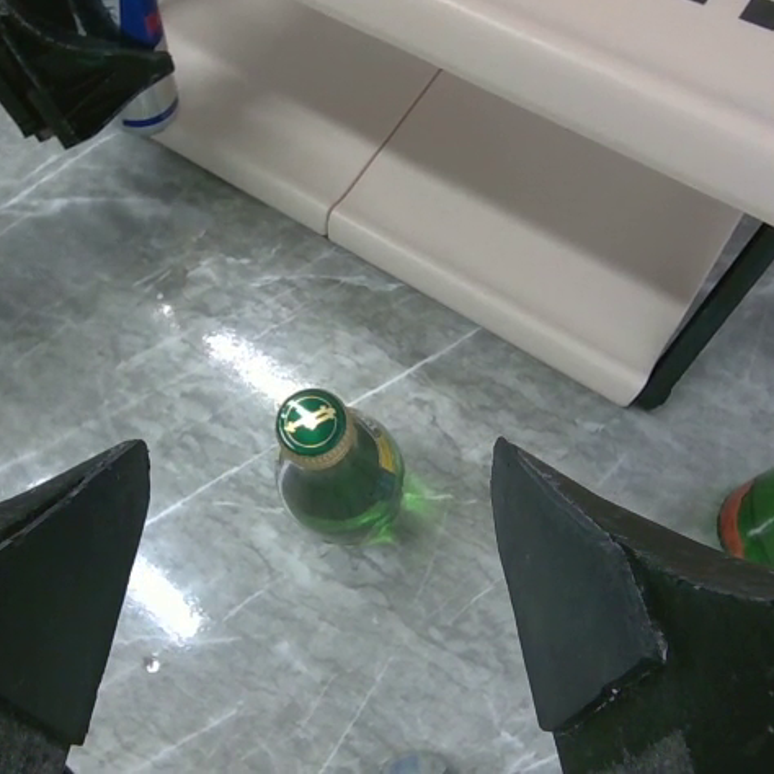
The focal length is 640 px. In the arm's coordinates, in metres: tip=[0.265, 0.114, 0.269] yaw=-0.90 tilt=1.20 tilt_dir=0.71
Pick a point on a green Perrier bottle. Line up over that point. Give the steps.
Green Perrier bottle: pixel (332, 500)
Where the gripper would land: (366, 531)
Offset right in the image ≈ -0.013 m
Offset up in the image ≈ 0.010 m
Image right, in the arm's axes = (cos(yaw), sin(yaw)) = (cos(-0.90), sin(-0.90)) = (0.622, -0.783)
Image up, in the arm's axes = (-sin(yaw), cos(yaw)) = (0.783, 0.622)
Move = offset right × image right + offset up × image up = -0.013 × (0.622, -0.783) + 0.010 × (0.783, 0.622) = (0.000, 0.016) m
Goal = tip + move = (0.265, 0.114) + (0.000, 0.016) = (0.265, 0.130) m
Distance to move = √(0.000² + 0.016²) = 0.016 m
Lined up before moving (within 0.02 m)? 0.016 < 0.02, so yes
